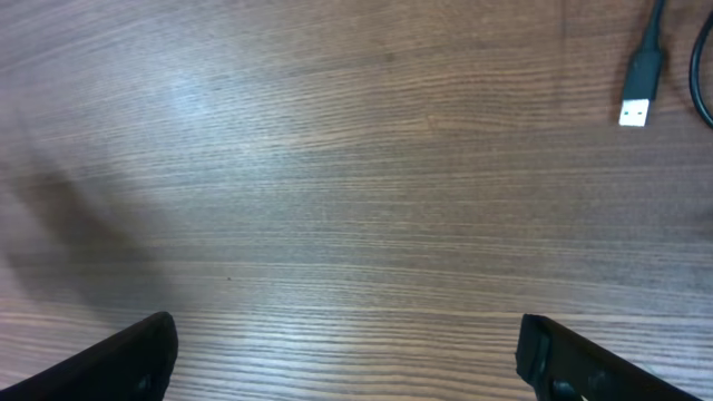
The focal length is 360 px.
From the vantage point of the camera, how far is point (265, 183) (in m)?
0.27

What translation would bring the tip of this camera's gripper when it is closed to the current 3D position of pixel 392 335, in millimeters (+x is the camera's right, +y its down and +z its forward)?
(29, 65, 170)

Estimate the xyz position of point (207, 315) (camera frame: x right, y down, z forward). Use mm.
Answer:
(-125, 100, 309)

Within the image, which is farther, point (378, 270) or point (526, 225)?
point (378, 270)

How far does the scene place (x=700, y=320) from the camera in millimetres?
207

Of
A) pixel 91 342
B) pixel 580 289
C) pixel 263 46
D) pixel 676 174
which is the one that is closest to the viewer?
pixel 676 174

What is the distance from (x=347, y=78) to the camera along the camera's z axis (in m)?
0.24

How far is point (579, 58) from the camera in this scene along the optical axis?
0.20 m

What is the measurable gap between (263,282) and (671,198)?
272mm

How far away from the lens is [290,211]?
268 millimetres

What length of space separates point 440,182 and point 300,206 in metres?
0.10

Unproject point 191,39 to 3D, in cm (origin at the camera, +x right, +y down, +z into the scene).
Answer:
(-11.9, -11.8, 26.4)

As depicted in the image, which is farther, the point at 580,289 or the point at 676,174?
the point at 580,289

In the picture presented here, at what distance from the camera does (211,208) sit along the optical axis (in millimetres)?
287

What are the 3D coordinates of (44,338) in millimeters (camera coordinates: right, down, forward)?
(-327, 147, 378)

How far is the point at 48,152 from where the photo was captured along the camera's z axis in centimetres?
32.5

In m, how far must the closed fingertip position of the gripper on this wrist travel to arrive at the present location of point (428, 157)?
0.16

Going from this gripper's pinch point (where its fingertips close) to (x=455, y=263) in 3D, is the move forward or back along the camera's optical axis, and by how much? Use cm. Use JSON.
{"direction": "forward", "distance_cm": 14.6}

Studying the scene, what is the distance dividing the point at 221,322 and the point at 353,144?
192mm

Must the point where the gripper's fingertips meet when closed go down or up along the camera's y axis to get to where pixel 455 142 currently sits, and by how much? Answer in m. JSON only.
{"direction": "up", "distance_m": 0.071}

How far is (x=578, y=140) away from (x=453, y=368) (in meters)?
0.17

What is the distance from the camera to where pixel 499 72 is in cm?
21.2

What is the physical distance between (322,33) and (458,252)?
0.556 feet

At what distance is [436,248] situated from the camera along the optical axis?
0.24 meters

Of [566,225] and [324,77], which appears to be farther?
[324,77]

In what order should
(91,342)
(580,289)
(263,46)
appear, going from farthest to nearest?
(91,342) > (263,46) > (580,289)

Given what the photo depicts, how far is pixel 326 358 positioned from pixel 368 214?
123 mm
